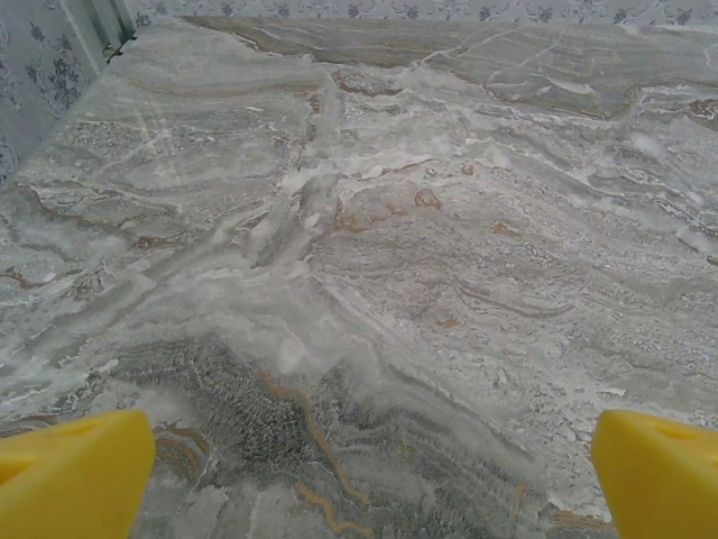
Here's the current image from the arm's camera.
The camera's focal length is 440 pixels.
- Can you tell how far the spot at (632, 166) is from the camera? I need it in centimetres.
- Roughly 24.6 centimetres.
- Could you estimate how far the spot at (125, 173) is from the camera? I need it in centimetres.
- Roughly 24.6 centimetres.
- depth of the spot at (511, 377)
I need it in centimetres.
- Roughly 16.9 centimetres.
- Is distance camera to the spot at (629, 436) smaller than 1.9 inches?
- No.
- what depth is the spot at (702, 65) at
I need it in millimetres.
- Roughly 315 millimetres.
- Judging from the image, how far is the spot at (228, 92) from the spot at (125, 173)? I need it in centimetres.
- Roughly 9.5 centimetres.
